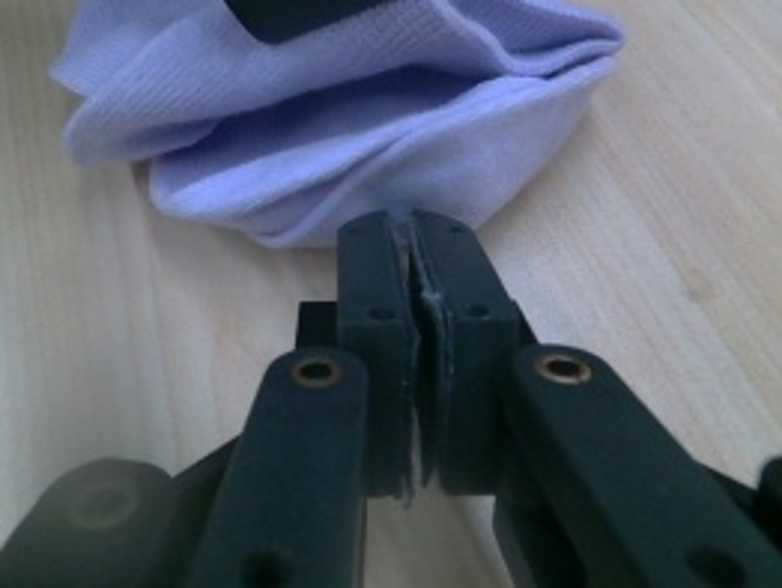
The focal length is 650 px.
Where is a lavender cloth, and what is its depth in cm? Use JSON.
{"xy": [407, 111], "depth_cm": 9.6}
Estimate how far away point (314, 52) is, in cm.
9.6
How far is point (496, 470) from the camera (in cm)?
7.2
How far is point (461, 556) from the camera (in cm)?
9.4
